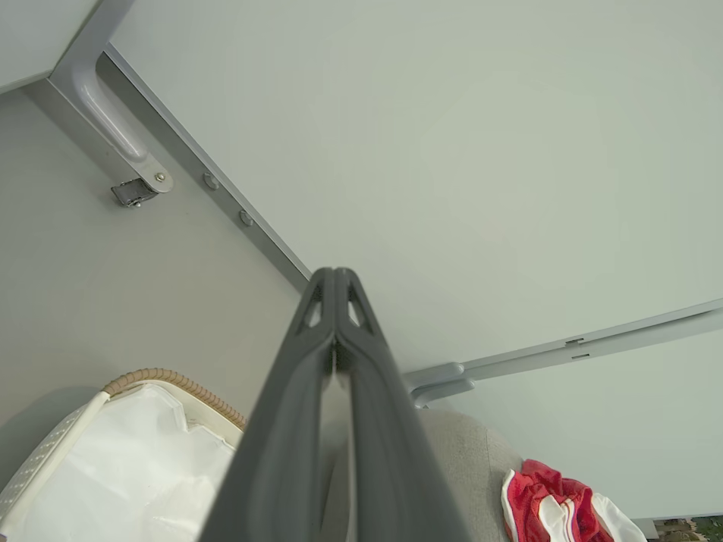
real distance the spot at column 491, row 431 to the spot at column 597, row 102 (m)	0.520
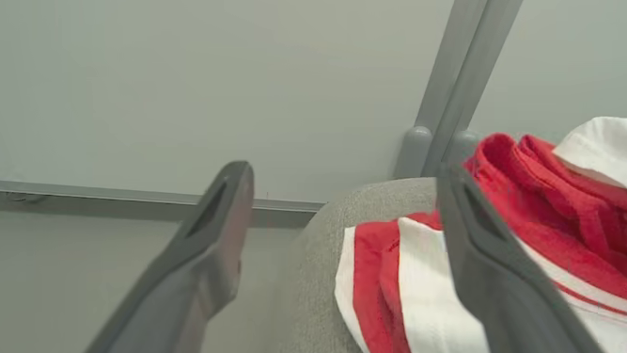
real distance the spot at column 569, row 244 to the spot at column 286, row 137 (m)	0.446
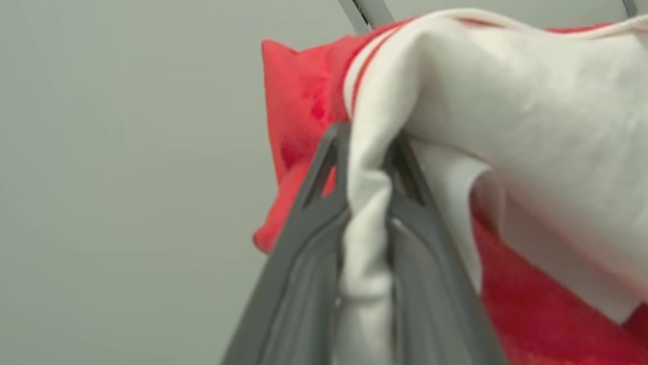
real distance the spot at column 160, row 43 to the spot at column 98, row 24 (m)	0.066
